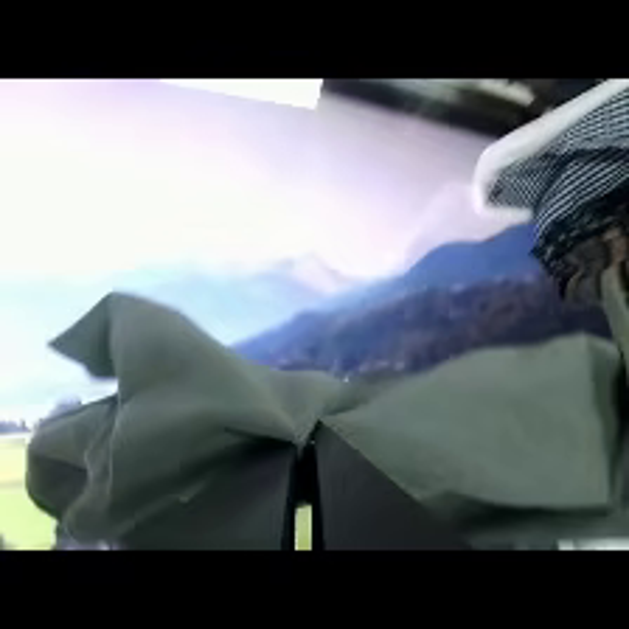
range to pixel (23, 110) (mm) = 628
camera depth of pixel (46, 99) (mm) = 645
est. distance pixel (46, 99) to pixel (23, 110) (mm) = 28
range to pixel (77, 110) (mm) = 658
